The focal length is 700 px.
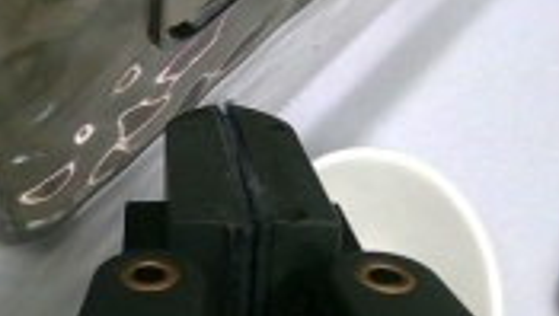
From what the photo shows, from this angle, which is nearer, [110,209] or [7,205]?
[7,205]

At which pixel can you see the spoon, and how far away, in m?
(420,231), 0.142 m

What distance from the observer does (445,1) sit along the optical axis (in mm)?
174

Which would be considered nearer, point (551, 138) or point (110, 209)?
point (110, 209)

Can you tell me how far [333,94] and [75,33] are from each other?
7.8 cm

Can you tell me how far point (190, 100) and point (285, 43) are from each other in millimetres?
30

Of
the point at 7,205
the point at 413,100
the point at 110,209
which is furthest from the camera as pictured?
the point at 413,100

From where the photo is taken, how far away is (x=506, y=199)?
0.152m

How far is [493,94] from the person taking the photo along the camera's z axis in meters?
0.164

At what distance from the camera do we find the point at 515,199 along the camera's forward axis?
0.152 m

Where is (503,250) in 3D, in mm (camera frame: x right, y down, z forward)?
(43, 18, 146)

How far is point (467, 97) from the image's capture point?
0.162 meters

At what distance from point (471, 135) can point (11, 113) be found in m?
0.102

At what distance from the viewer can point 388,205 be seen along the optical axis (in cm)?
14.3

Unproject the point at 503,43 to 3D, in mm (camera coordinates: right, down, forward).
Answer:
(51, -27, 171)

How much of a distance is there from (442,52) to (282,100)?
0.041m

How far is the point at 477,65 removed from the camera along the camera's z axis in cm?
16.7

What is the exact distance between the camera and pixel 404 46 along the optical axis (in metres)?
0.166
